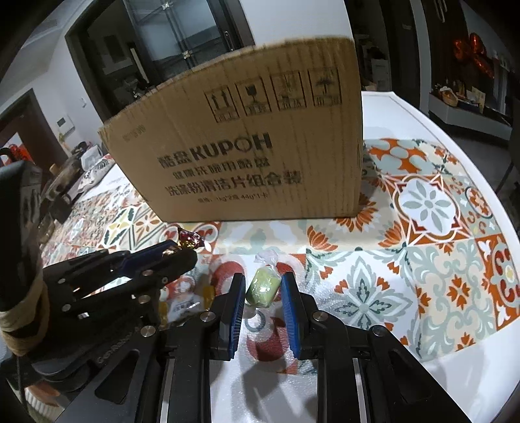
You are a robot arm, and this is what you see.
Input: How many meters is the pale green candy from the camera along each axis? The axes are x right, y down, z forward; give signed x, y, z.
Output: [0.002, 0.036, 0.122]
